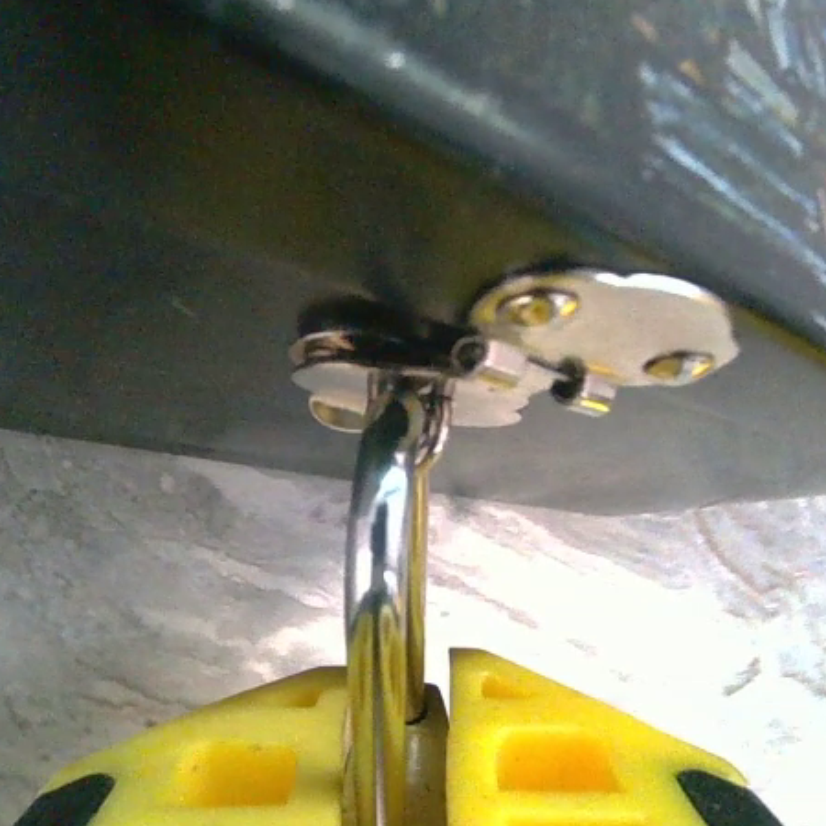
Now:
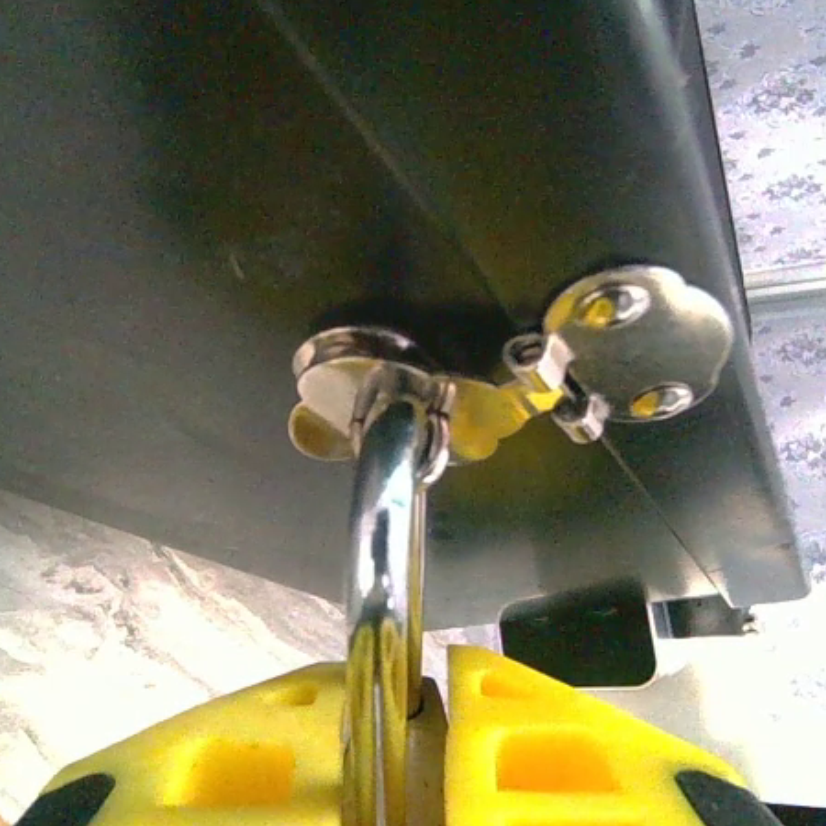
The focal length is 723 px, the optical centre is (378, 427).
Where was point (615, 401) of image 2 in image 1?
moved
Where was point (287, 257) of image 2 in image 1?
moved
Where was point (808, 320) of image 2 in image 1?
out of view
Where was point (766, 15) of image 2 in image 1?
out of view
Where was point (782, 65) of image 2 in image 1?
out of view
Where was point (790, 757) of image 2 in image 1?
out of view
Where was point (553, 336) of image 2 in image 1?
moved
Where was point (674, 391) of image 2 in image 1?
moved
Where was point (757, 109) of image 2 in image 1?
out of view
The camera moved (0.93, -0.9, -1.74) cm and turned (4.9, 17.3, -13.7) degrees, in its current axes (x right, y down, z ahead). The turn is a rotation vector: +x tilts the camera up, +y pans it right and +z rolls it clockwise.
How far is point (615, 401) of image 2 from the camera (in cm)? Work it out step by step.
Match in image 1: it moved, so can't triangulate
Depth by eye ≈ 7.5 cm
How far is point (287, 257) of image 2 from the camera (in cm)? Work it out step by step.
Match in image 1: it moved, so can't triangulate
Depth by eye ≈ 6.3 cm
